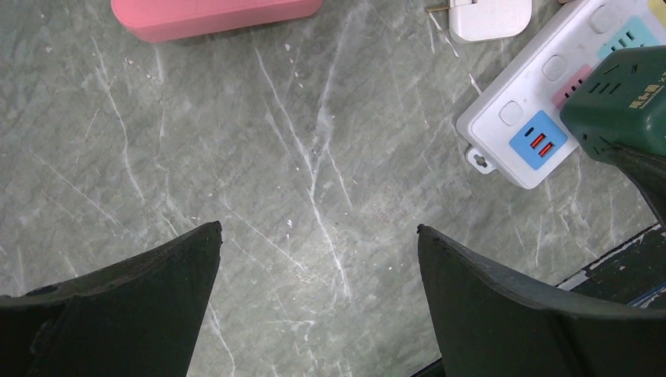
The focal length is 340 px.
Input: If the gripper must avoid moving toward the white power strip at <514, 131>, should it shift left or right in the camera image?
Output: Left.
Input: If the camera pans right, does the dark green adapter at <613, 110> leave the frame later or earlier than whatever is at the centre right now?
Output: Later.
